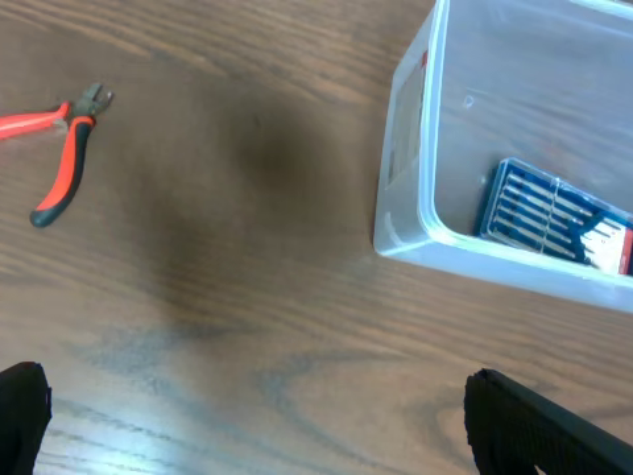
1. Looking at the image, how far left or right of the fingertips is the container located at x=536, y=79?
9.5 in right, roughly.
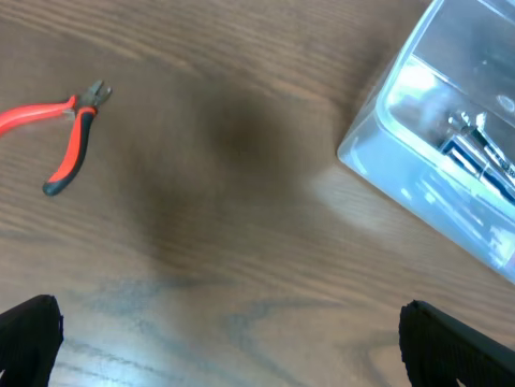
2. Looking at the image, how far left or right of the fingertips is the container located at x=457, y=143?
9.2 in right, roughly.
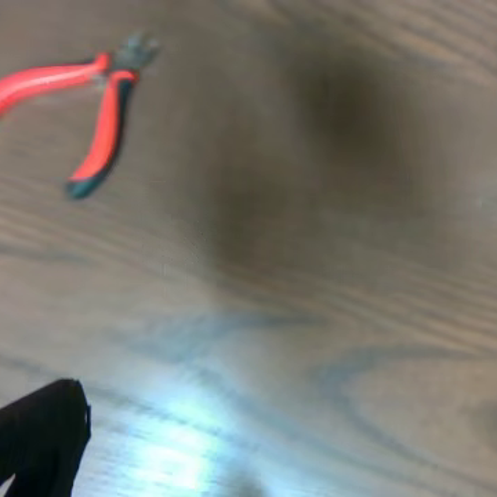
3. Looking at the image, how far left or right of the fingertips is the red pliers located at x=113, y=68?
4.7 in left, roughly.
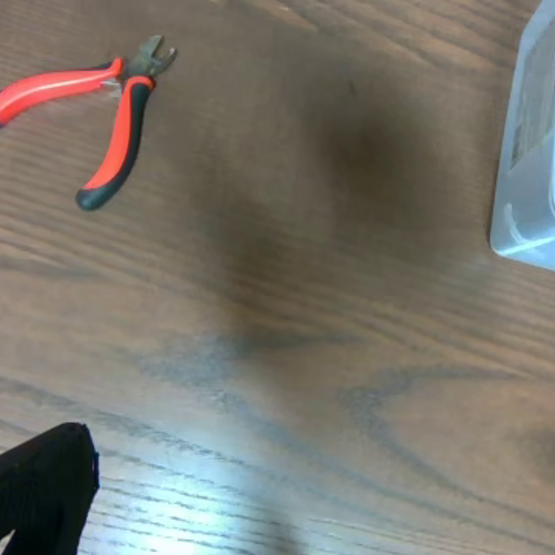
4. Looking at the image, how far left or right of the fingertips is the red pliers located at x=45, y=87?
6.4 in left, roughly.
